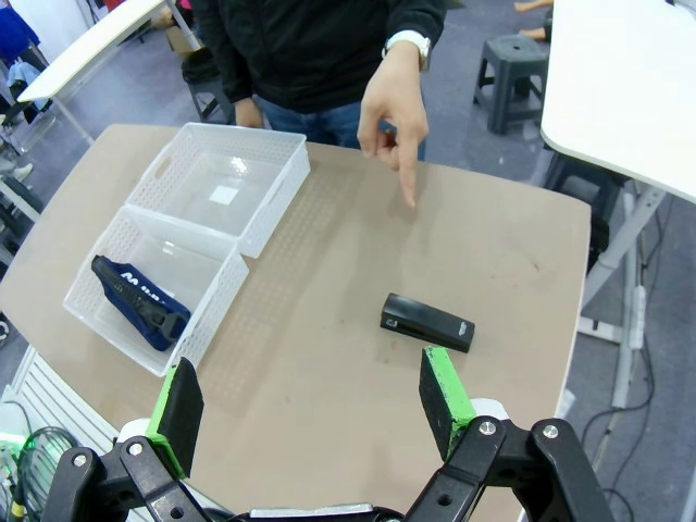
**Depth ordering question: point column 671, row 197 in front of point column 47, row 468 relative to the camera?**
no

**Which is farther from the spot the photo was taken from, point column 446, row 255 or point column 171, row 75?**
Point column 171, row 75 lies farther out.

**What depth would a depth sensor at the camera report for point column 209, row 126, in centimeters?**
68.6 centimetres.

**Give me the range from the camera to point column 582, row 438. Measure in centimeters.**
I'd say 110.0 centimetres.

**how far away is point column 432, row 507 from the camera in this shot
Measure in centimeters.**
Estimated at 7.3 centimetres.

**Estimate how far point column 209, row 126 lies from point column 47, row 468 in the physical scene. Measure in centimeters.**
I get 83.8 centimetres.

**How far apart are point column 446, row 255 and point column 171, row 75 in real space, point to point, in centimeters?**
Around 303.7 centimetres.

